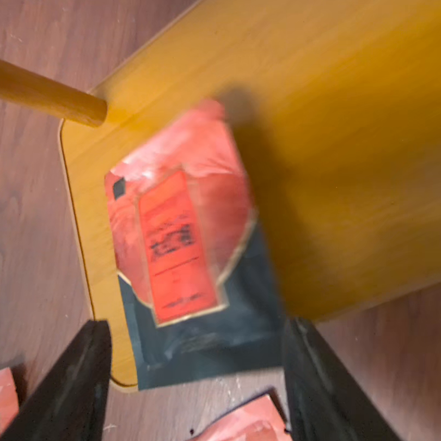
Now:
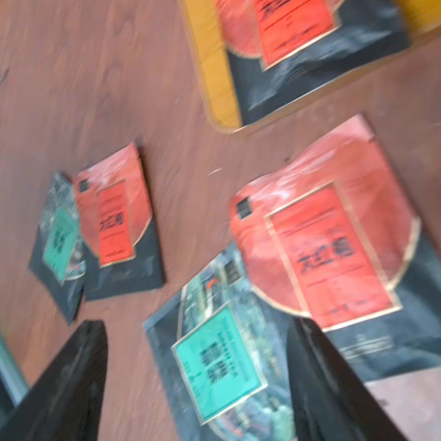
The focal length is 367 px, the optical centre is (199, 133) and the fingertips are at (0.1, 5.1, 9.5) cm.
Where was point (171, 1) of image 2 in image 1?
[62, 190]
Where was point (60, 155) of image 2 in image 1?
out of view
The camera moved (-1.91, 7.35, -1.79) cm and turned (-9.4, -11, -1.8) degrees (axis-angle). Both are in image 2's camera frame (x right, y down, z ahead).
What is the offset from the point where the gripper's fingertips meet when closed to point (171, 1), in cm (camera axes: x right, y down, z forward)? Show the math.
Match in image 1: (62, 190)
Lens distortion: small, but non-square pixels can throw off triangulation
Estimated depth ≈ 24.1 cm
Right of the camera ≈ -1.8 cm
Down from the camera ≈ -8.1 cm
Offset = (right, down, depth) - fingertips = (-1.8, -8.1, 24.1) - (0.1, 5.1, 9.5) = (-1.9, -13.2, 14.6) cm
Between the fingers? no
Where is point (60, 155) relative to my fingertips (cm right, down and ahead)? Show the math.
Match in image 1: out of view, so can't triangulate
Estimated depth ≈ 32.2 cm
Right of the camera ≈ -12.1 cm
Down from the camera ≈ 1.8 cm
Offset = (right, down, depth) - fingertips = (-12.1, 1.8, 32.2) - (0.1, 5.1, 9.5) = (-12.2, -3.3, 22.7) cm
Between the fingers? no
